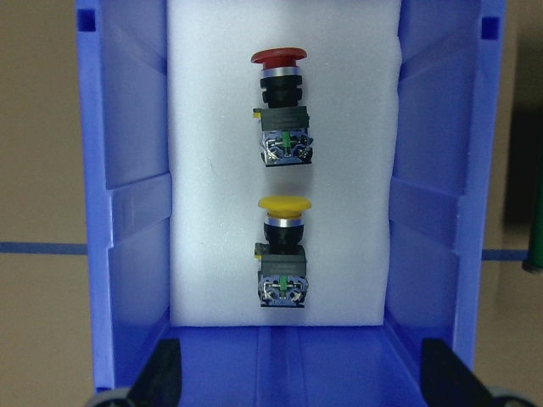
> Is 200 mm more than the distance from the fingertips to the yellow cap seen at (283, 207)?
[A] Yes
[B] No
A
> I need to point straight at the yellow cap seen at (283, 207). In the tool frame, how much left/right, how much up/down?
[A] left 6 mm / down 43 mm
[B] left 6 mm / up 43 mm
B
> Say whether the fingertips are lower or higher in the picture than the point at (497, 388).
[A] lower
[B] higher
B
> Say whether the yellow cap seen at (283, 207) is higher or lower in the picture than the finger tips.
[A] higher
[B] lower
A
